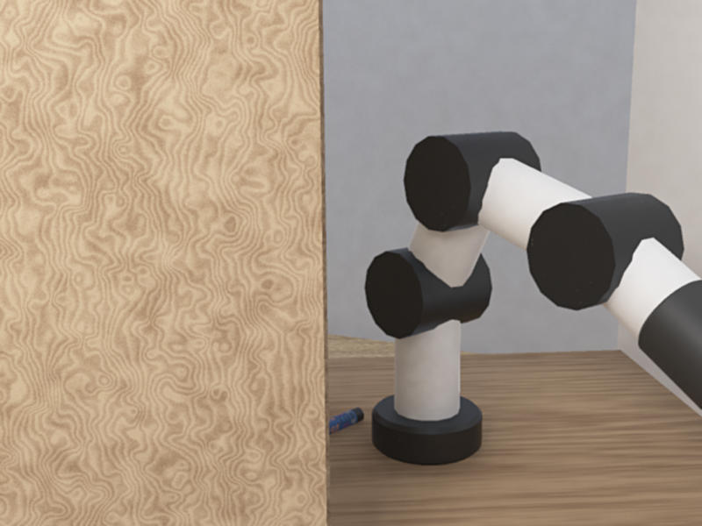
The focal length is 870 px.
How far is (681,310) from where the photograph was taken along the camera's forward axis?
567mm

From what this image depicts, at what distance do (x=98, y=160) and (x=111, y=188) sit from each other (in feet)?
0.050

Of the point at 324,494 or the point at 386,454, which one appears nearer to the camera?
the point at 324,494

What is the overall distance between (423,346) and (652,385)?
0.339m

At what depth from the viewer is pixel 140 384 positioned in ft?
1.574

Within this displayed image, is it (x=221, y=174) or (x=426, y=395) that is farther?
(x=426, y=395)

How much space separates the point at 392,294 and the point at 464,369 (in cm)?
29.6

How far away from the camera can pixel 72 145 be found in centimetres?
44.8

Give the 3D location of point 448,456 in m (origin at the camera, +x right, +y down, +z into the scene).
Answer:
(0.085, 0.169, 0.764)

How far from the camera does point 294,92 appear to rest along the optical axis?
463mm

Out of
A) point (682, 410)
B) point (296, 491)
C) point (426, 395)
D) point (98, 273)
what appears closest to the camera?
point (98, 273)

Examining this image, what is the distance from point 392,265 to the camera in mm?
752

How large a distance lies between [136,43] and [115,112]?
3.7cm

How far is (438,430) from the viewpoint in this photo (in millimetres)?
760

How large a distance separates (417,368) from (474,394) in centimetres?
19.0

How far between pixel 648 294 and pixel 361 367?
492 millimetres

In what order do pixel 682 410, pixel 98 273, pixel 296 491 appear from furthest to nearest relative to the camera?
pixel 682 410, pixel 296 491, pixel 98 273

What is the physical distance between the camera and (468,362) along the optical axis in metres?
1.045

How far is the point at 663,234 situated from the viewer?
0.625 m

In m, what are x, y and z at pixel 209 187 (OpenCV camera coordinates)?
(-0.075, -0.040, 0.465)

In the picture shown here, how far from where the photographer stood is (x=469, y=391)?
3.111 ft

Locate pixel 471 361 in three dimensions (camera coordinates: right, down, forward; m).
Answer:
(0.145, 0.118, 1.048)
